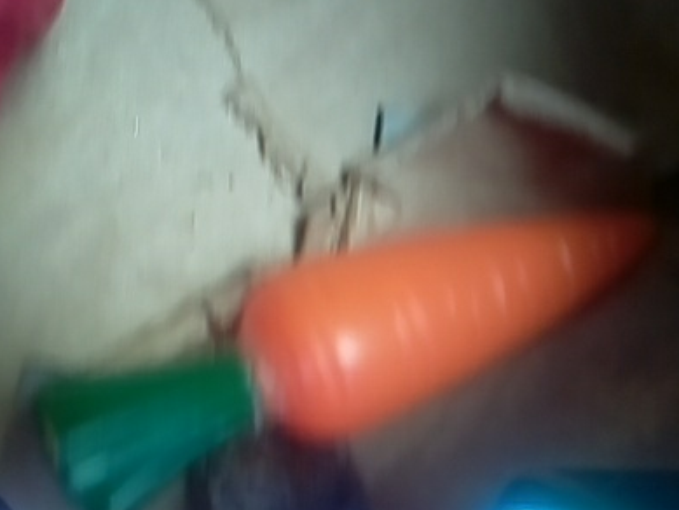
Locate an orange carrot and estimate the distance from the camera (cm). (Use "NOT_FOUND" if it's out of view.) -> x=437, y=322, 9.6 centimetres
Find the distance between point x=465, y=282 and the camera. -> approx. 10.0 centimetres
